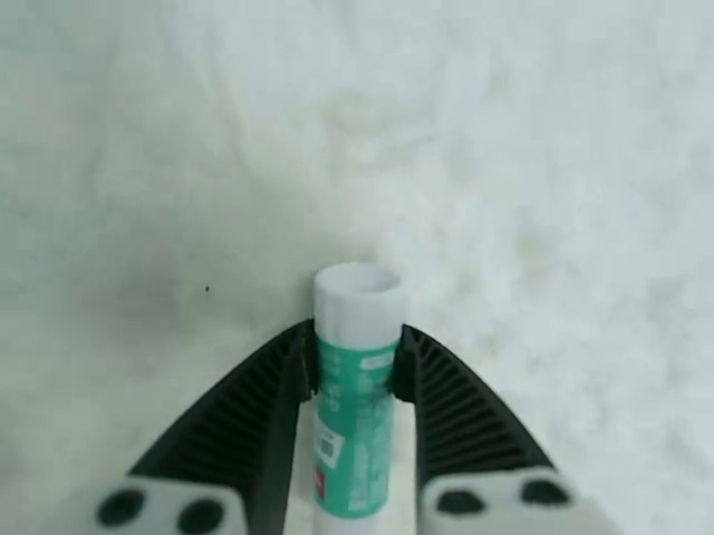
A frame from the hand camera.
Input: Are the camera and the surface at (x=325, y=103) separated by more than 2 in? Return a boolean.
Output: True
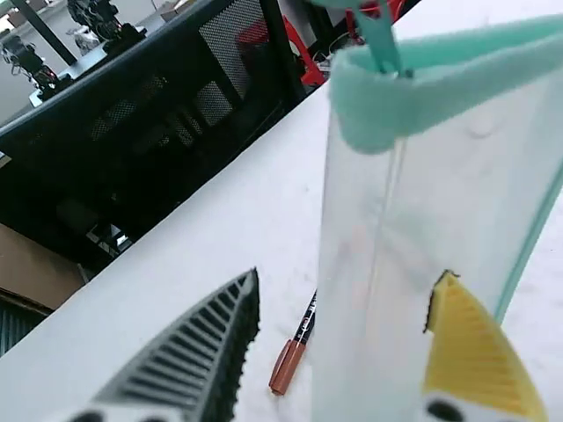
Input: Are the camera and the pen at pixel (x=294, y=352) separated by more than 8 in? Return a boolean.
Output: True
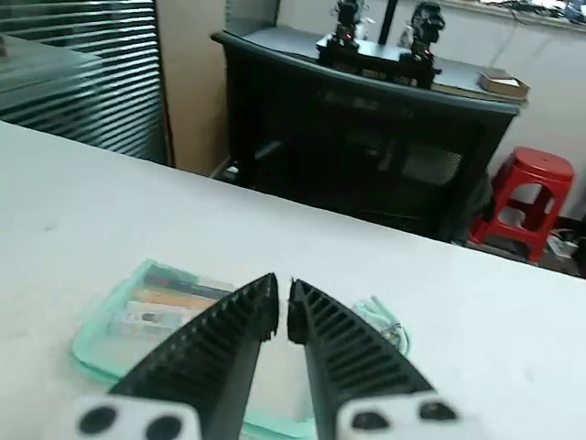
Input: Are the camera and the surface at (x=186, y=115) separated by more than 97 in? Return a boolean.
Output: False
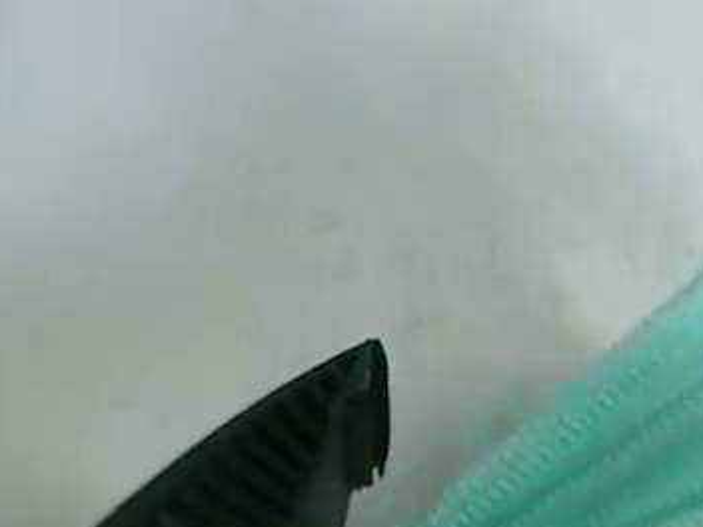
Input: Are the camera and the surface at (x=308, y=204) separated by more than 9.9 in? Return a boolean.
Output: True
